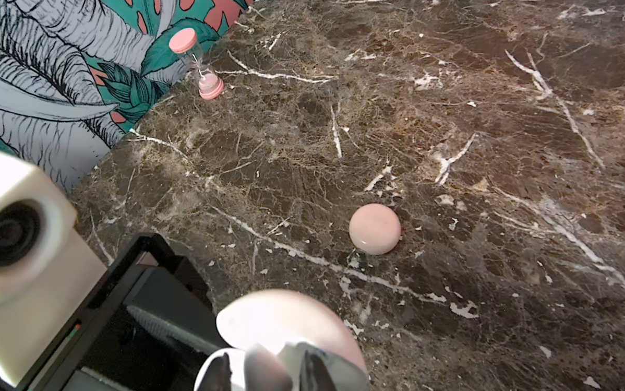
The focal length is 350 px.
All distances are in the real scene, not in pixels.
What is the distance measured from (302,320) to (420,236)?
0.921 ft

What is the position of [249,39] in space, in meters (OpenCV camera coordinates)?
(-0.118, -0.266, 0.613)

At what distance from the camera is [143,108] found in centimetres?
63.0

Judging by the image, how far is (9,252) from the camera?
0.299 ft

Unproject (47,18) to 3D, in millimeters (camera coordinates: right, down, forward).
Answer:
(-391, -244, 450)

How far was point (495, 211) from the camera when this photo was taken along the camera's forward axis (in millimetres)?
362

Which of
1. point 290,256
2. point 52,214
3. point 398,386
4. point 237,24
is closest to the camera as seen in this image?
point 52,214

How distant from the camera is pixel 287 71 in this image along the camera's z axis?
21.30 inches

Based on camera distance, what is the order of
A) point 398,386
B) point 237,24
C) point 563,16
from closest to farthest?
point 398,386 < point 563,16 < point 237,24

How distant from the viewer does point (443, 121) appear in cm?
42.6

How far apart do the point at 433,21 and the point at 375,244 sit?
13.08 inches

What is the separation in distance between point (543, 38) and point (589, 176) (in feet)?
0.592

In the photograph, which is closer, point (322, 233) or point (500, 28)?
point (322, 233)

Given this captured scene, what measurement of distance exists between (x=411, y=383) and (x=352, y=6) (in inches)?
20.07

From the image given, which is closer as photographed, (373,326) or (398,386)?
(398,386)

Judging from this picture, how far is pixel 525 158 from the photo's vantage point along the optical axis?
381 mm

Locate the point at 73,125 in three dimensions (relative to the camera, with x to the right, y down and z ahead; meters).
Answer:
(-0.409, -0.112, 0.539)

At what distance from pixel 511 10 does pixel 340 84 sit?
0.228 meters

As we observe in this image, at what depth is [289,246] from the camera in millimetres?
395

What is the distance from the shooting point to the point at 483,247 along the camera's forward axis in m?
0.349

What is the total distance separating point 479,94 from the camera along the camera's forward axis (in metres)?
0.430

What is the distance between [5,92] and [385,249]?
22.00 inches

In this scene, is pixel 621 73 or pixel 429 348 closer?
pixel 429 348
